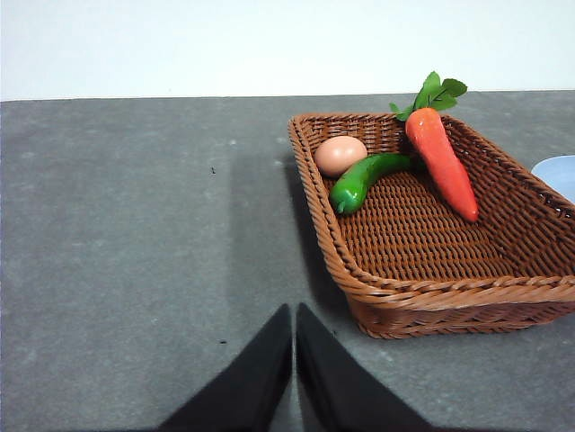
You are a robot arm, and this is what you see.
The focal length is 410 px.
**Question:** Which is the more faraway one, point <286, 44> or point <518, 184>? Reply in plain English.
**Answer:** Of point <286, 44> and point <518, 184>, the one sitting further away is point <286, 44>.

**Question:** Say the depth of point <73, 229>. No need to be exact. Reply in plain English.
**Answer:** The camera is separated from point <73, 229> by 367mm.

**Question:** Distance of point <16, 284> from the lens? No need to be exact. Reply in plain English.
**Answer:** Seen from the camera, point <16, 284> lies at a depth of 304mm.

